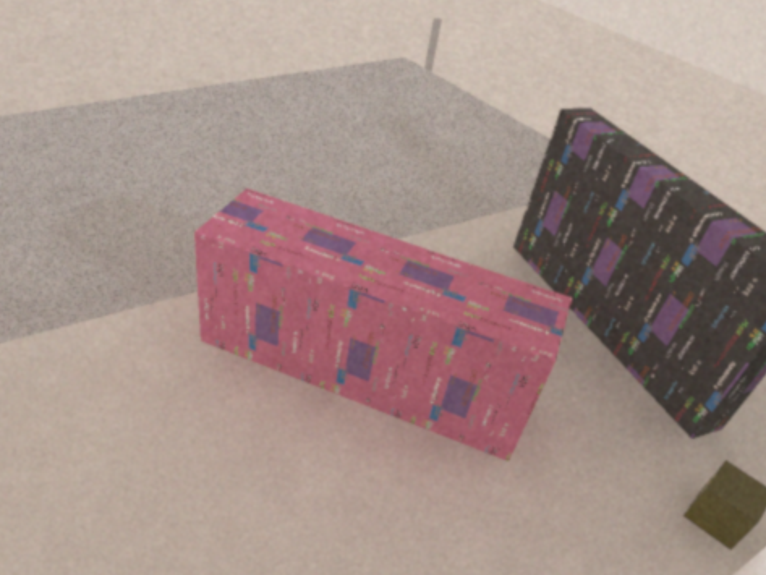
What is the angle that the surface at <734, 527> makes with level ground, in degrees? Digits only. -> 90
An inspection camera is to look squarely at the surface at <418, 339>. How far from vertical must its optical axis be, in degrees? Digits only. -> 90
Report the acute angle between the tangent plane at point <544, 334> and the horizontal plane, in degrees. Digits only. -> 0
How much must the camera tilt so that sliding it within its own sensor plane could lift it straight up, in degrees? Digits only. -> 37
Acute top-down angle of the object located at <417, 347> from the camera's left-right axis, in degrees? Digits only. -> 21
